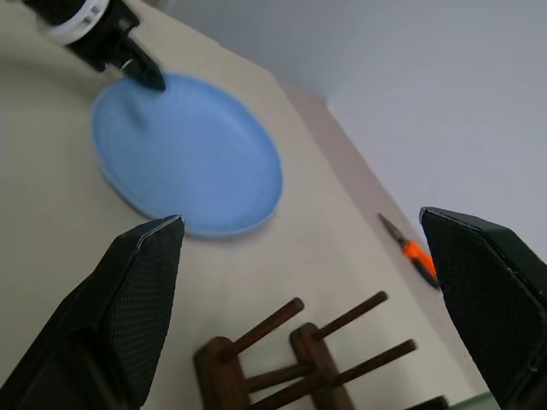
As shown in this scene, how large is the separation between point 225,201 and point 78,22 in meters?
0.189

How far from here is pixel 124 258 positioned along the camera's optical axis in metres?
0.069

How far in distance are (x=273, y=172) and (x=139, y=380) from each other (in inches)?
13.75

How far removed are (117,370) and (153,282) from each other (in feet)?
0.065

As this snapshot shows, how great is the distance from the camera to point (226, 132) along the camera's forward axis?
1.373ft

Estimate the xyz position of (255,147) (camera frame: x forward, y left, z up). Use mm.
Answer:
(428, 16, 73)

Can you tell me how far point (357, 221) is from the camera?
1.733 feet

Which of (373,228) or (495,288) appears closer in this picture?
(495,288)

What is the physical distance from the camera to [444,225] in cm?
8.9

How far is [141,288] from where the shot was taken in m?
0.071

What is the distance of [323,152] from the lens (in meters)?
0.626

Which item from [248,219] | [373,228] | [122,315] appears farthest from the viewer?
[373,228]

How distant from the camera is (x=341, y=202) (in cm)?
53.6

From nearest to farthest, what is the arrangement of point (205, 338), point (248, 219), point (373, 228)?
1. point (205, 338)
2. point (248, 219)
3. point (373, 228)

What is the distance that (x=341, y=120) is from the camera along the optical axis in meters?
0.809

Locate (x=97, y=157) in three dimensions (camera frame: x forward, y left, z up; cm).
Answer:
(27.3, 14.0, 3.8)

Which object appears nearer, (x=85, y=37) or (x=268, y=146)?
(x=85, y=37)

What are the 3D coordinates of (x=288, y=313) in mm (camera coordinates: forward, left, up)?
(198, -12, -64)

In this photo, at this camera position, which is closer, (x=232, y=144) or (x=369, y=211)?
(x=232, y=144)

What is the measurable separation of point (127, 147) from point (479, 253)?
28.8 cm

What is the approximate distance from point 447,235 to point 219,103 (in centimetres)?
37.7

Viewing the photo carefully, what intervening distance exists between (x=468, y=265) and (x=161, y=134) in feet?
1.036

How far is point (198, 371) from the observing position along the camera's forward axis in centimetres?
21.7
